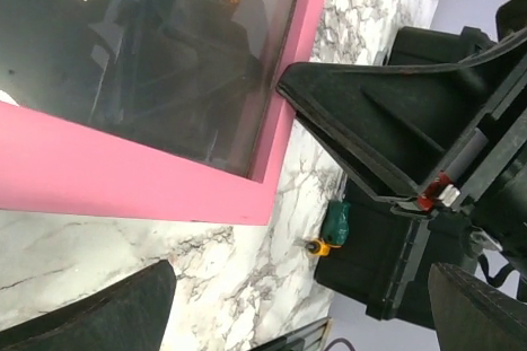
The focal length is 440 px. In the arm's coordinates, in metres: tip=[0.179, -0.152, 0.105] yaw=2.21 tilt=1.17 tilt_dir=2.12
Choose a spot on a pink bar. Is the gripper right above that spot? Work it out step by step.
Pink bar: pixel (26, 159)
Spot straight below the gripper: (189, 226)
Offset right in the picture ≈ -0.027 m
Offset up in the picture ≈ 0.060 m
Picture right, in the arm's axes = (cos(yaw), sin(yaw)) = (cos(2.21), sin(2.21)) = (-0.597, 0.803)
Picture up, in the arm's axes = (-sin(yaw), cos(yaw)) = (-0.803, -0.597)
Move = offset right × picture right + offset up × picture up = -0.027 × (-0.597, 0.803) + 0.060 × (-0.803, -0.597) = (-0.032, -0.058) m
Target = tip + move = (0.179, -0.152) + (-0.032, -0.058) = (0.147, -0.210) m
Length of the move = √((-0.032)² + (-0.058)²) = 0.066 m
Lined up (within 0.02 m)? 0.066 ≥ 0.02, so no
